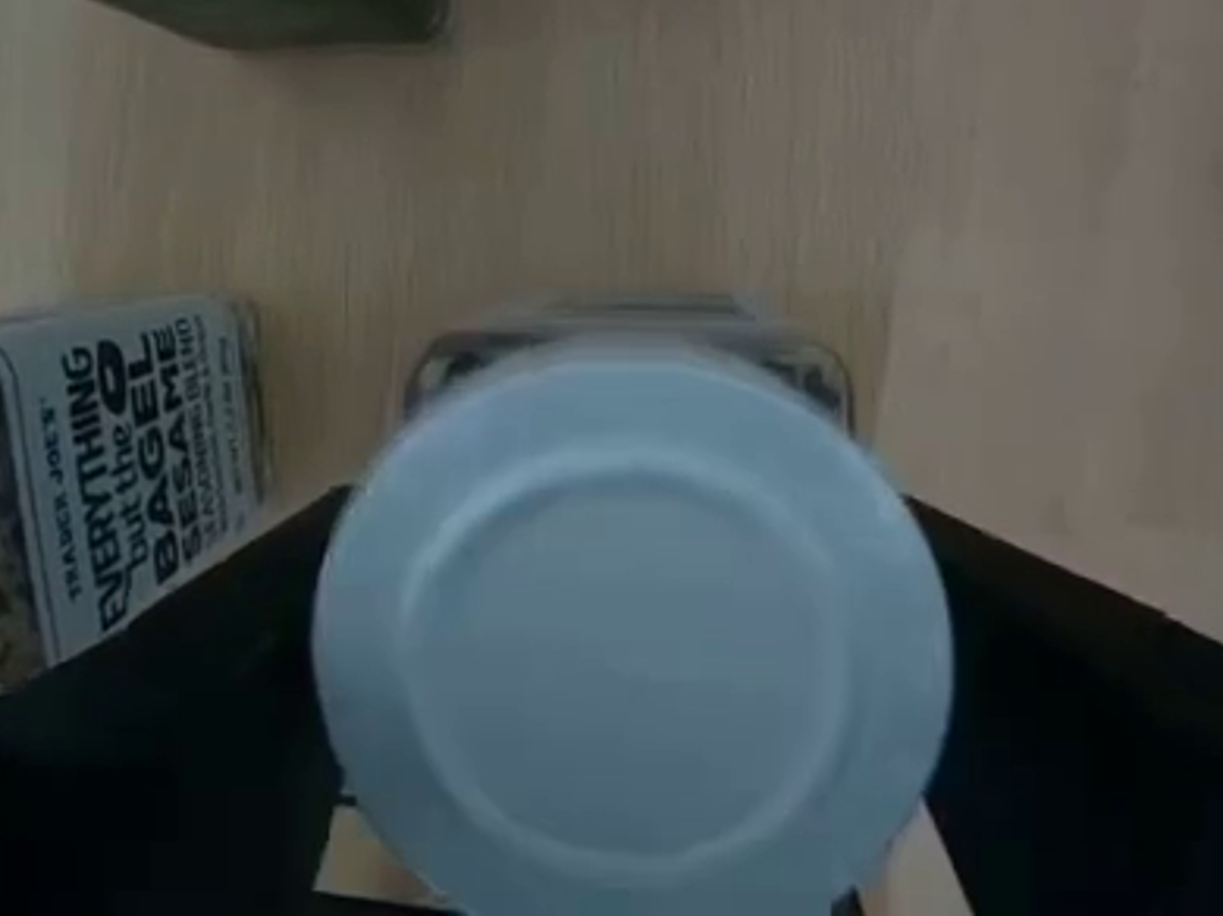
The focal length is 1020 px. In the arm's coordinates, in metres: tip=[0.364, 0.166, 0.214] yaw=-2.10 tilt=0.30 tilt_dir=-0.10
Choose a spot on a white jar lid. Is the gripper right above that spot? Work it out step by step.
White jar lid: pixel (625, 632)
Going straight down, the gripper lands at: (632, 538)
Gap right in the image: about 0.002 m
Gap up in the image: about 0.002 m
Image right, in the arm's axes = (cos(yaw), sin(yaw)) = (cos(-2.10), sin(-2.10)) = (-0.505, -0.863)
Image up, in the arm's axes = (-sin(yaw), cos(yaw)) = (0.863, -0.505)
Move = gap right * image right + gap up * image up = 0.002 * (-0.505, -0.863) + 0.002 * (0.863, -0.505) = (0.001, -0.003) m
Goal = tip + move = (0.364, 0.166) + (0.001, -0.003) = (0.365, 0.163) m
Length of the move = sqrt(0.001^2 + (-0.003)^2) = 0.003 m
Lined up (within 0.02 m)? 0.003 < 0.02, so yes
